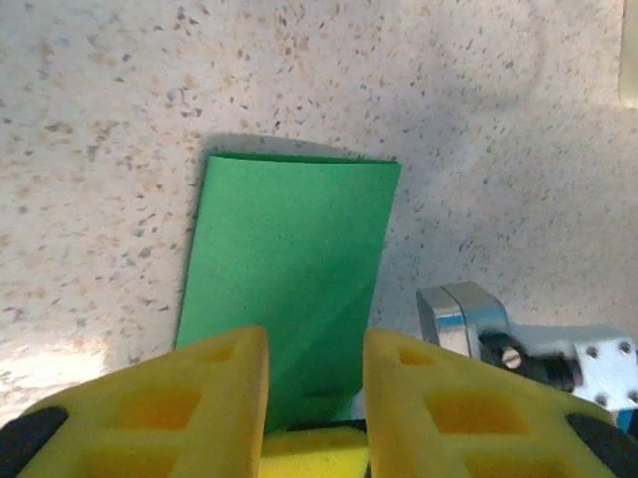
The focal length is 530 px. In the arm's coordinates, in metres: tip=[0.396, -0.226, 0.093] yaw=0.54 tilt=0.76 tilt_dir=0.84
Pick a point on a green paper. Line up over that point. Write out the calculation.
Green paper: pixel (290, 228)
Spot straight below the gripper: (125, 224)
Offset right in the image ≈ 0.059 m
Offset up in the image ≈ -0.016 m
Image right, in the arm's axes = (cos(yaw), sin(yaw)) = (cos(0.54), sin(0.54)) = (0.858, 0.514)
Image up, in the arm's axes = (-sin(yaw), cos(yaw)) = (-0.514, 0.858)
Move = offset right × image right + offset up × image up = 0.059 × (0.858, 0.514) + (-0.016) × (-0.514, 0.858) = (0.059, 0.017) m
Target = tip + move = (0.396, -0.226) + (0.059, 0.017) = (0.455, -0.209) m
Distance to move = √(0.059² + 0.017²) = 0.061 m
Lined up already (within 0.02 m)? 0.061 ≥ 0.02, so no
